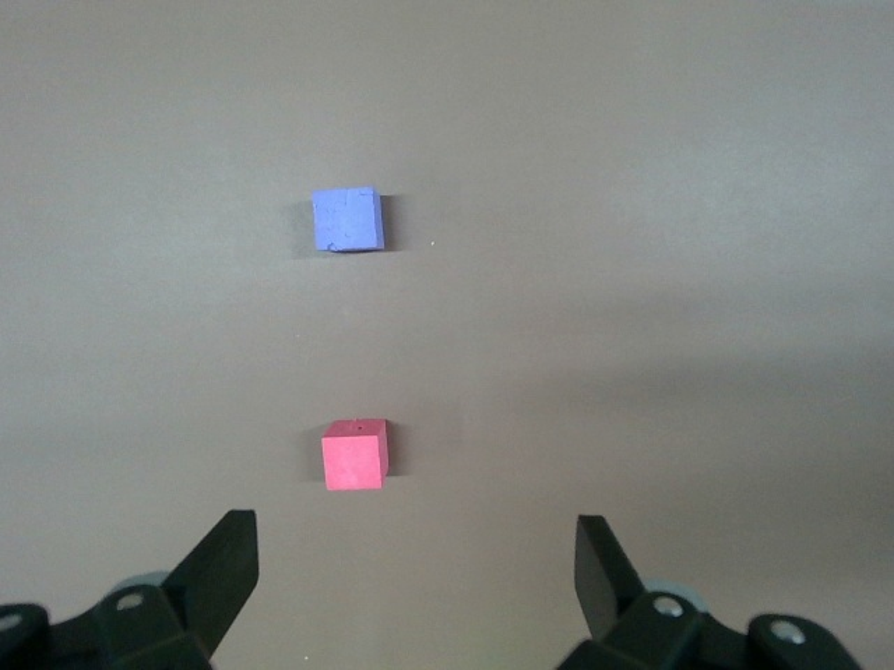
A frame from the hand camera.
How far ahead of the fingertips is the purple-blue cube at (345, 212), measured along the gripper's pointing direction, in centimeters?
Roughly 38.7 cm
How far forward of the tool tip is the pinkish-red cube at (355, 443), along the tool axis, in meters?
Roughly 0.400 m
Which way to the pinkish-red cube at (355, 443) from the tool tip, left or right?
Left
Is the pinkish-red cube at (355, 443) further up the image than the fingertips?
Yes
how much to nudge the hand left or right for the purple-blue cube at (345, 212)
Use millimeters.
Left: 95 mm
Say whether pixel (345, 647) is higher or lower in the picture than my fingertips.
Lower
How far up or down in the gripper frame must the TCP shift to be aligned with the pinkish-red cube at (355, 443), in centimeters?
Down: 8.1 cm
